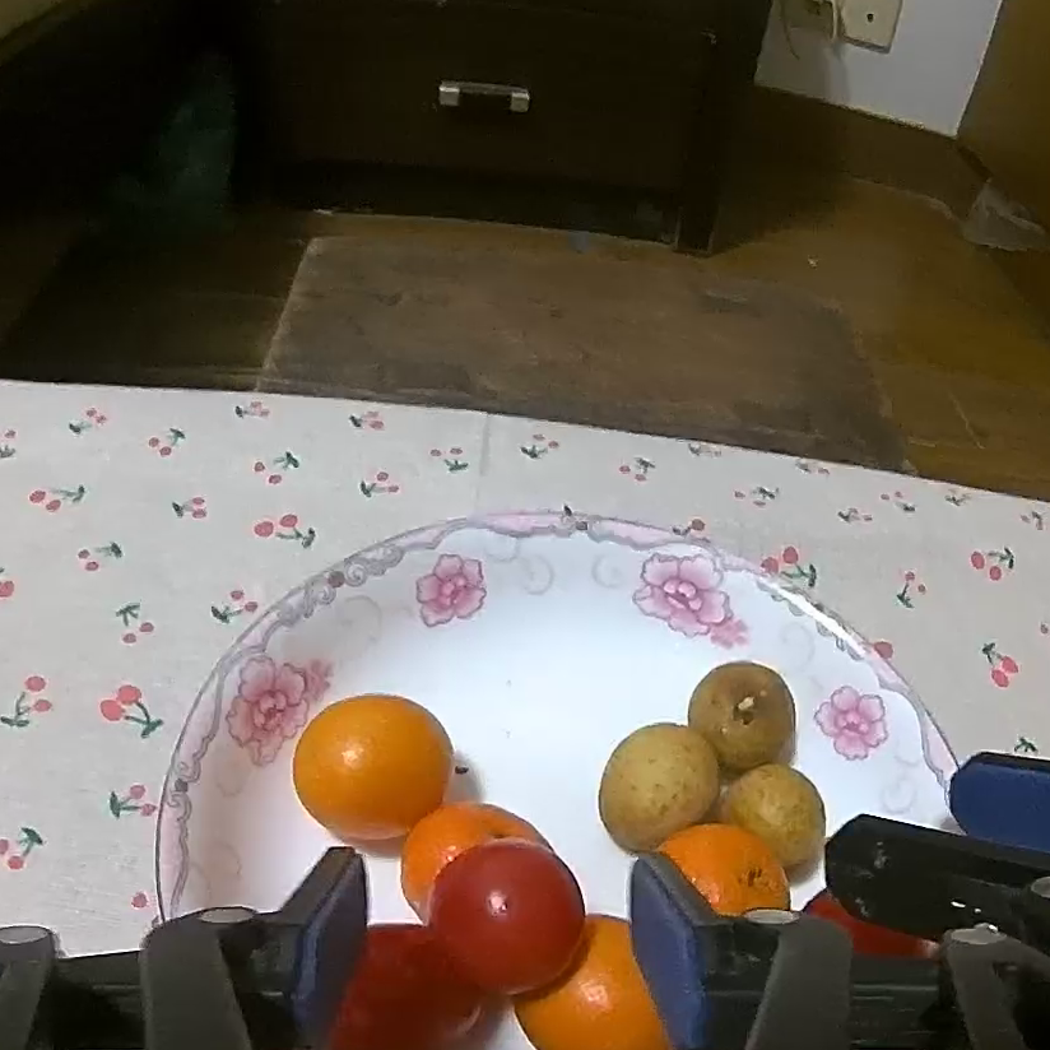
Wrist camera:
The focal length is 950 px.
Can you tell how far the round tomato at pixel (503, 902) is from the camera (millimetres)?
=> Approximately 165 millimetres.
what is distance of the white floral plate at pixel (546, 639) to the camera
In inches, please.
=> Approximately 10.1 inches.
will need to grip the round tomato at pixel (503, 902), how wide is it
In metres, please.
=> Approximately 0.027 metres.
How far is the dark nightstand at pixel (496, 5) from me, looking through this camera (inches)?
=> Approximately 30.9 inches.
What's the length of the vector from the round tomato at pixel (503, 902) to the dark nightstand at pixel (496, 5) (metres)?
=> Approximately 0.922 metres.
